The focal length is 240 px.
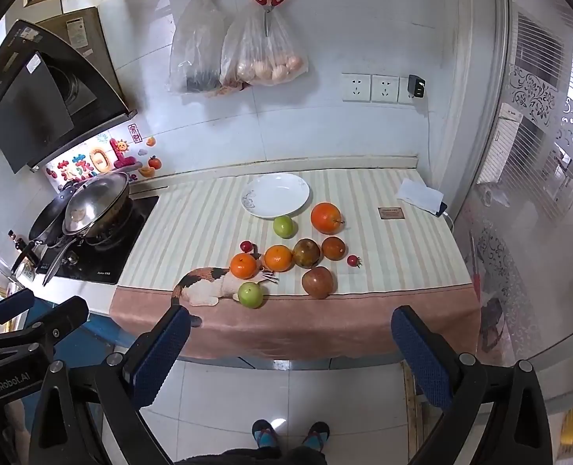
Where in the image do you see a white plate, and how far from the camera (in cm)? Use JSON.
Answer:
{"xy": [275, 196], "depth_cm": 74.4}

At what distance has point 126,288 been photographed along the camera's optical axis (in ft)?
1.887

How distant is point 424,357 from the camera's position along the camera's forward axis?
0.073 metres

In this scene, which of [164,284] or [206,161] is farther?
[206,161]

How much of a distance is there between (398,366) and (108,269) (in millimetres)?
1320

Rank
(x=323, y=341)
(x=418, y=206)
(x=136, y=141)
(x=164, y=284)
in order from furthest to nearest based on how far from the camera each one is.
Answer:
(x=136, y=141), (x=418, y=206), (x=164, y=284), (x=323, y=341)

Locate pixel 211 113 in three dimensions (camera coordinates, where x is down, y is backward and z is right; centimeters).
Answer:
(-37.7, -67.7, -23.8)

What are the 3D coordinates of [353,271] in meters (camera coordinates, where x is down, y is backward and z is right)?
(0.089, -0.537, 0.153)

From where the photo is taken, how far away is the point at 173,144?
75.9 cm

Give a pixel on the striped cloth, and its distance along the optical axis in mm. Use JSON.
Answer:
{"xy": [198, 222], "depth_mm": 714}

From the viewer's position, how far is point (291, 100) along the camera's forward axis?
0.644 meters

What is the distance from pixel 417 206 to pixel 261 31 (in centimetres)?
64.6

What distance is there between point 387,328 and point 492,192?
0.504m

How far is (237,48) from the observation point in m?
0.455

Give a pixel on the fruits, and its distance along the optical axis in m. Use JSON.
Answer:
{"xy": [288, 256], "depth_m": 0.545}

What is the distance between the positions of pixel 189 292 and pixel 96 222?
38.4cm

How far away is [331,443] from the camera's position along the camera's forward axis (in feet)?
2.575

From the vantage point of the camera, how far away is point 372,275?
1.718 ft

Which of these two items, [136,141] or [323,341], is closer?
[323,341]

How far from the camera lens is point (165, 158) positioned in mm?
803
